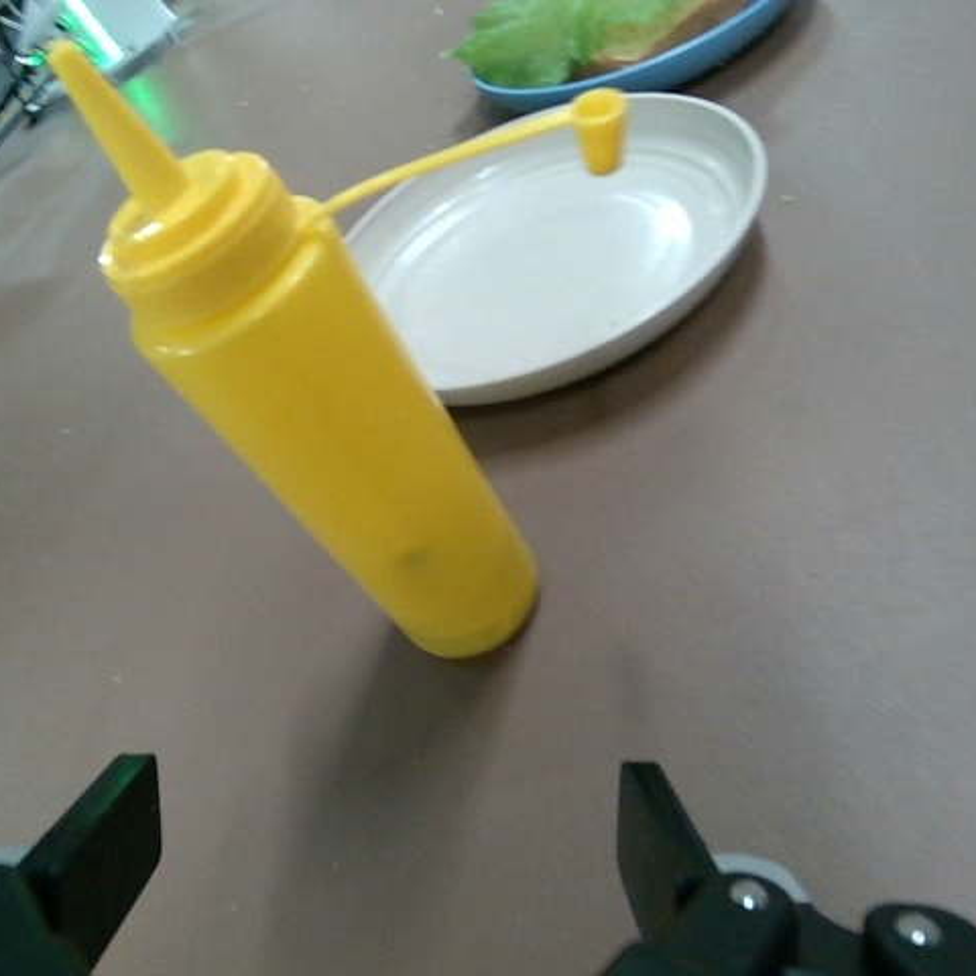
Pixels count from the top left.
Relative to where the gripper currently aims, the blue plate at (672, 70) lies 12.4 cm to the right and 24.1 cm up.
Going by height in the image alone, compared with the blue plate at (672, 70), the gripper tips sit lower.
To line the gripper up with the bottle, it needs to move 2.3 cm to the left.
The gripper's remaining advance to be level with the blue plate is 25.2 cm.
